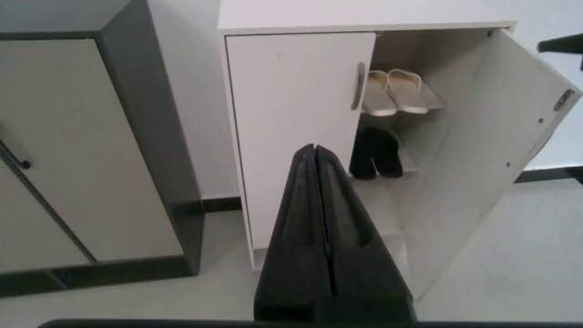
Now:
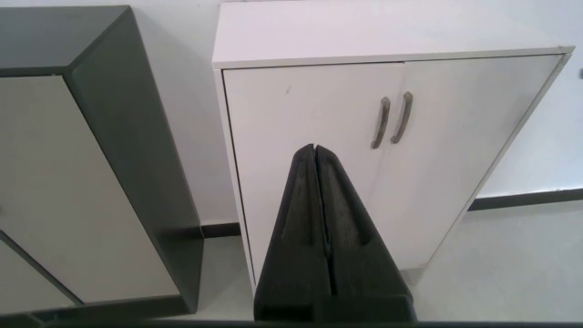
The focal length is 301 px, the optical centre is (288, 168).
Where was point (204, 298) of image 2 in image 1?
[205, 264]
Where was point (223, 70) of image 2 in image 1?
[226, 36]
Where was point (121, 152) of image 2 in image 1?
[138, 113]
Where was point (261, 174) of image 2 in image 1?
[257, 132]
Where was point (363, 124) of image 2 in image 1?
[343, 87]
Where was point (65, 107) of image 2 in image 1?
[95, 67]
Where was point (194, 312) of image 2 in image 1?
[196, 274]
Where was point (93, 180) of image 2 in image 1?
[114, 136]
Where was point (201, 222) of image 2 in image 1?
[203, 196]
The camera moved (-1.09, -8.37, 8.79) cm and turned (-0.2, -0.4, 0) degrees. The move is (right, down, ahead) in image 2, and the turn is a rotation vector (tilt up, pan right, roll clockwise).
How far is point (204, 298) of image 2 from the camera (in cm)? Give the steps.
Same point in image 1: (205, 264)
Lens distortion: small
With the camera's turn undone = (205, 264) rotated by (0.2, 0.4, 0) degrees = (207, 263)
Disparity in y = 263 - 298 = -35 px
Pixels from centre = 263 - 168 = 95 px
Depth = (focal length * move down - pixels from centre * move ahead) / disparity = (301 * (-8.37) - 95 * 8.79) / (-35) = (-2519.37 - 835.05) / (-35) = -3354.42 / (-35) = 95.8 cm
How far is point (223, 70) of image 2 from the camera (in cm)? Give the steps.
Same point in image 1: (226, 36)
Lens distortion: small
With the camera's turn undone = (226, 36) rotated by (0.2, 0.4, 0) degrees = (228, 35)
Disparity in y = 35 - 70 = -35 px
Pixels from centre = 35 - 168 = -133 px
Depth = (focal length * move down - pixels from centre * move ahead) / disparity = (301 * (-8.37) - (-133) * 8.79) / (-35) = (-2519.37 - (-1169.07)) / (-35) = -1350.3 / (-35) = 38.6 cm
